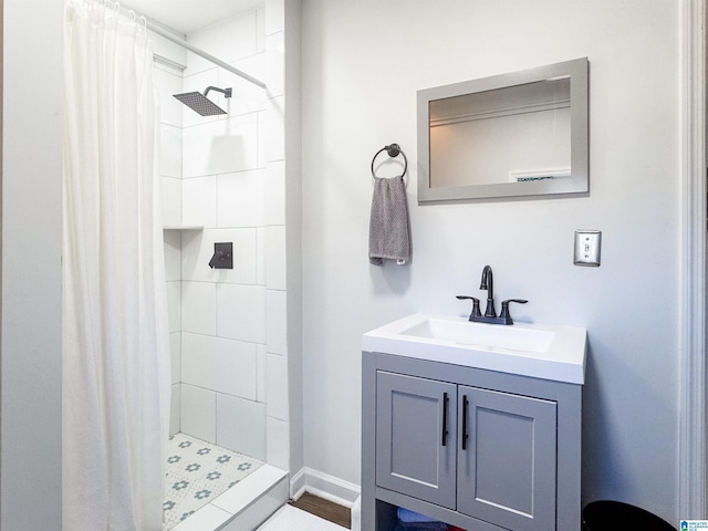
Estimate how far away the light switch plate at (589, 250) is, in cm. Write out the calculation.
Edges: (587, 230), (587, 266)
Real size: about 13.1 cm
Size in pixels = 266 - 230 = 36 px
Focal length: about 370 px
Distance = focal length * real size / size in pixels = 370 * 13.1 / 36 = 134.6 cm
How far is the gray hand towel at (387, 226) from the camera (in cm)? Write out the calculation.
Edges: (396, 176), (396, 263)
Real size: about 37.7 cm
Size in pixels = 263 - 176 = 87 px
Distance = focal length * real size / size in pixels = 370 * 37.7 / 87 = 160.3 cm
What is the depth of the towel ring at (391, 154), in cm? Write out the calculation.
Edges: (370, 162), (408, 162)
Real size: about 16.4 cm
Size in pixels = 408 - 370 = 38 px
Distance = focal length * real size / size in pixels = 370 * 16.4 / 38 = 159.7 cm
